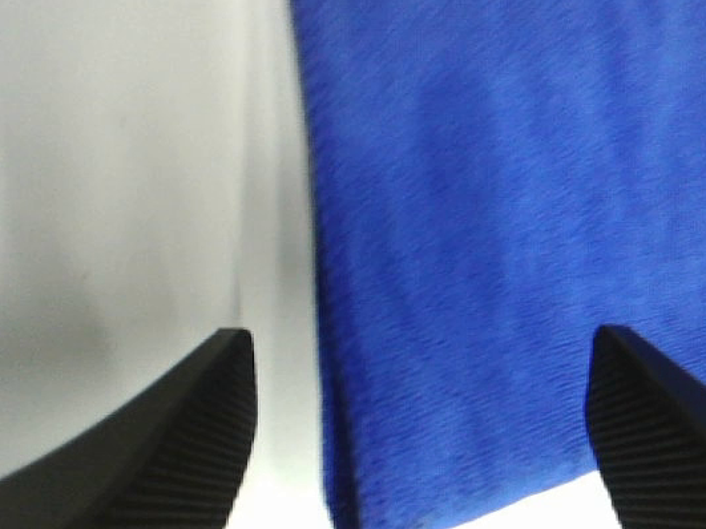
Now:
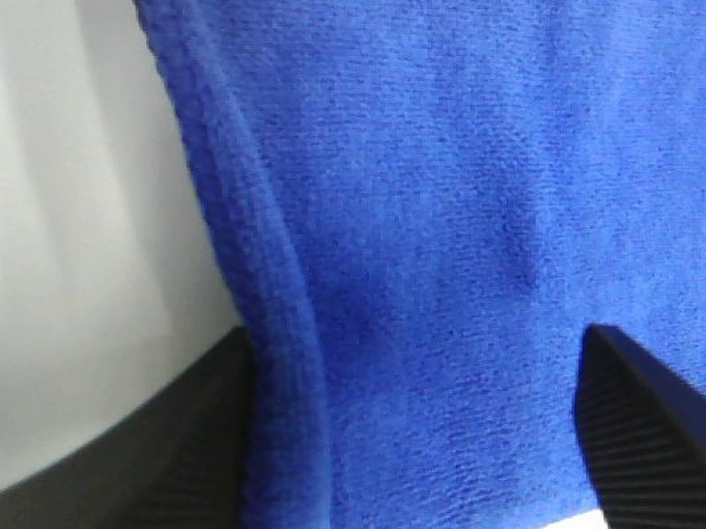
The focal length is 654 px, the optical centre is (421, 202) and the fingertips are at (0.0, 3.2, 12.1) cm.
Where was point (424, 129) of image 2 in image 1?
[528, 147]
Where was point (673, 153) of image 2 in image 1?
out of view
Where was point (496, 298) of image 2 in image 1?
[581, 276]
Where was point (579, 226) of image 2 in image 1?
[643, 217]
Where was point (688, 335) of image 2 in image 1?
out of view
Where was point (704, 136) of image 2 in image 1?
out of view
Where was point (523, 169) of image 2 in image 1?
[600, 173]
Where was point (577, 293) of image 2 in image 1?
[644, 270]
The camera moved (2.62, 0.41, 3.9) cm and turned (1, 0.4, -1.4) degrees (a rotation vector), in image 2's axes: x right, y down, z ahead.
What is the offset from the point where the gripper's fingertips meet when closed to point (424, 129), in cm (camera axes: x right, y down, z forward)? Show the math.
Same point in image 1: (528, 147)
Lens distortion: small
Without the rotation = (528, 147) rotated by (-1, -0.4, 1.4) degrees = (524, 161)
Parallax in x = 524 - 424 = 100 px
Pixels from centre = 524 - 421 = 103 px
Depth = (focal length × move right - pixels from centre × move ahead) / parallax = (654 × 2.62 - 103 × 3.9) / 100 = (1713.48 - 401.7) / 100 = 1311.78 / 100 = 13.1 cm
Right of the camera = (x - centre x) × depth / focal length = (424 - 421) × 13.1 / 654 = 0.1 cm
Down from the camera = (y - centre y) × depth / focal length = (129 - 202) × 13.1 / 654 = -1.5 cm
From the fingertips = (right, down, depth) - fingertips = (0.1, -1.5, 13.1) - (0.0, 3.2, 12.1) = (0.1, -4.7, 1.0) cm
Between the fingers? no
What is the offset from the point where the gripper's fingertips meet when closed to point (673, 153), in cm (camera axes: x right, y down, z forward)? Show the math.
Same point in image 1: out of view, so can't triangulate
Depth by eye ≈ 16.9 cm
Right of the camera = (x - centre x) × depth / focal length = (673 - 421) × 16.9 / 654 = 6.5 cm
Down from the camera = (y - centre y) × depth / focal length = (153 - 202) × 16.9 / 654 = -1.3 cm
From the fingertips = (right, down, depth) - fingertips = (6.5, -1.3, 16.9) - (0.0, 3.2, 12.1) = (6.5, -4.5, 4.8) cm
Between the fingers? no
